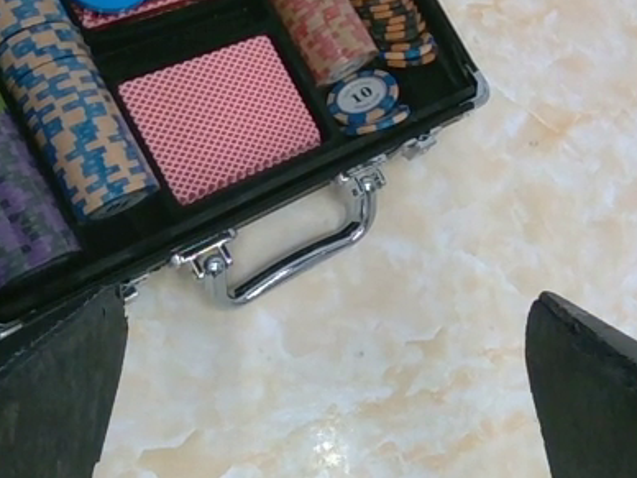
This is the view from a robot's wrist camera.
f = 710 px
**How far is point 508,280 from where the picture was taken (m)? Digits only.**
0.428

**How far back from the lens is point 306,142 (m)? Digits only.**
0.373

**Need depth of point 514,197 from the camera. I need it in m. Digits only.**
0.445

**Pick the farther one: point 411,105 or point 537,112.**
point 537,112

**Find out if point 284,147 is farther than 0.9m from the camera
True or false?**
False

